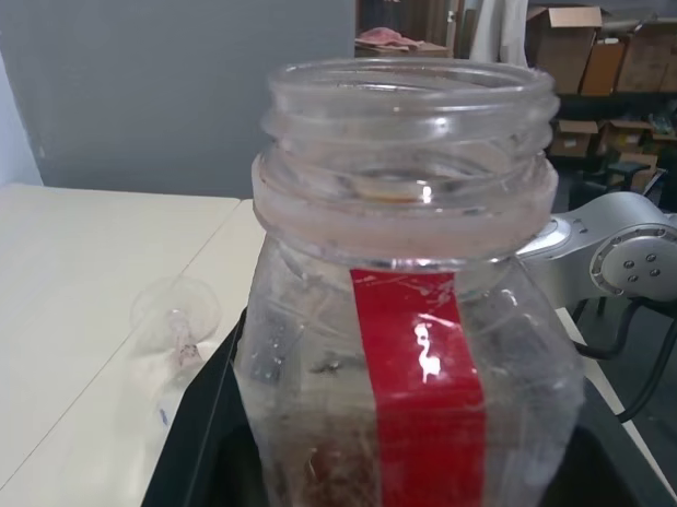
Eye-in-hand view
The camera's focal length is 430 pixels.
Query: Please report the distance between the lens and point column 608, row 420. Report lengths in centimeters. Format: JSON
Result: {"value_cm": 6.8}
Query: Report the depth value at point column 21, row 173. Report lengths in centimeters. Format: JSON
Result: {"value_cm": 70.9}
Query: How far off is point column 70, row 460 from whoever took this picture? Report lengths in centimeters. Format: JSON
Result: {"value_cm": 26.4}
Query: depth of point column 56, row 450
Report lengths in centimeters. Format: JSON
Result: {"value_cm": 27.0}
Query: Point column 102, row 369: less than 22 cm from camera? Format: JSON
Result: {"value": false}
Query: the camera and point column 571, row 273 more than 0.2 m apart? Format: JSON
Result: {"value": true}
